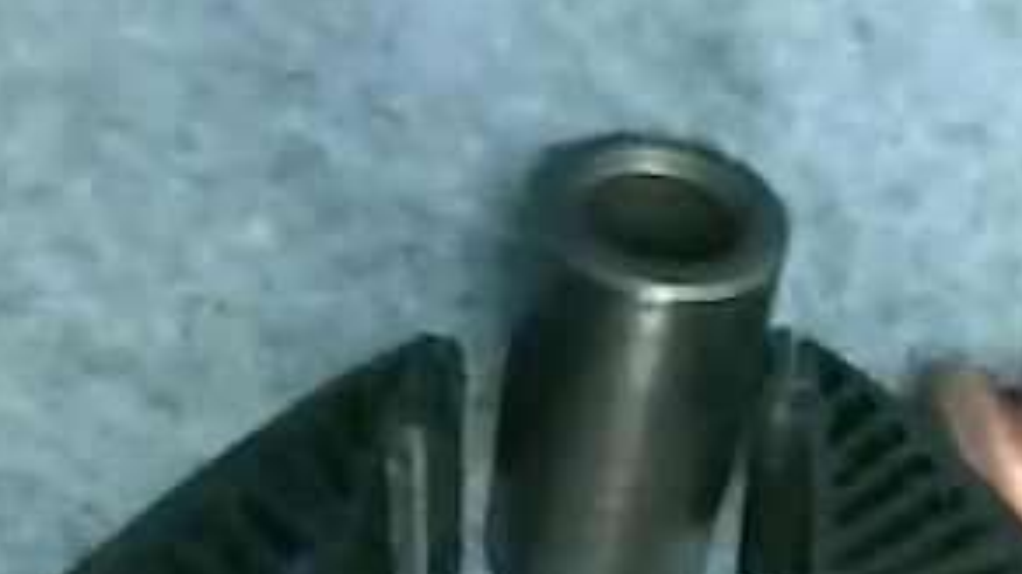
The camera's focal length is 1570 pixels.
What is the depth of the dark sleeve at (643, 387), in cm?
10.7
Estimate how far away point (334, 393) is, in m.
0.110
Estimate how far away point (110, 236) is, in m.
0.120
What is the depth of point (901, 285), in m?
0.115
